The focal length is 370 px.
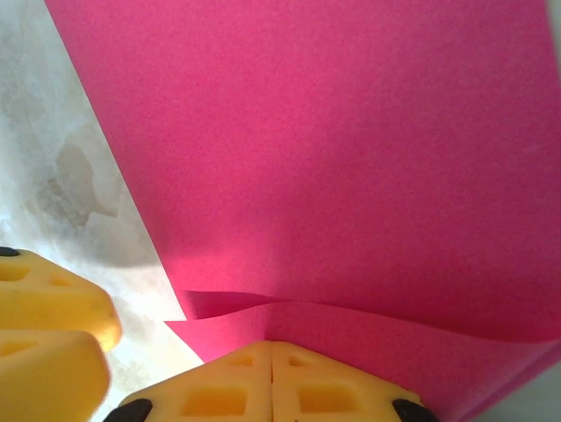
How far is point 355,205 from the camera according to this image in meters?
0.07

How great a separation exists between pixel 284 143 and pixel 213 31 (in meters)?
0.02

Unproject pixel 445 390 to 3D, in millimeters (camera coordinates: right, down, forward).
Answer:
(29, 31, 64)

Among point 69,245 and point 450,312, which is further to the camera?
point 69,245

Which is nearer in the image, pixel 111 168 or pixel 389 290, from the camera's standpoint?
pixel 389 290

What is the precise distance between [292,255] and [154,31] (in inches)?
2.17

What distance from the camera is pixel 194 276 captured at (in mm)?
102

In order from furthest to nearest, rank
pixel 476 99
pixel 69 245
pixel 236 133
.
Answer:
1. pixel 69 245
2. pixel 236 133
3. pixel 476 99

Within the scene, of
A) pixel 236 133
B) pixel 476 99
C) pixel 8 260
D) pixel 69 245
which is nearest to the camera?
pixel 476 99

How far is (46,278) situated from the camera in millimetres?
94

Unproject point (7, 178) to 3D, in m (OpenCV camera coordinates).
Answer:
(-0.122, -0.014, 0.162)

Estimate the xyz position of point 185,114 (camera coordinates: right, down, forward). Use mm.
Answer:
(-21, -21, 82)

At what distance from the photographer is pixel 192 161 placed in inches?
3.38

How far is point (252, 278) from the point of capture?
89 mm

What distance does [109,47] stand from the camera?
8.7 cm

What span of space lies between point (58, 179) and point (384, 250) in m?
0.12

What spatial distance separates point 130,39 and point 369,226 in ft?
0.22

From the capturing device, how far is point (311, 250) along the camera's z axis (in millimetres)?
75

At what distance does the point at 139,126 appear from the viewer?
9.2cm

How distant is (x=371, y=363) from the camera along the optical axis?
72 millimetres

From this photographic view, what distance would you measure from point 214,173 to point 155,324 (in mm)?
70

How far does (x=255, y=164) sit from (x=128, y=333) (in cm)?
10.5
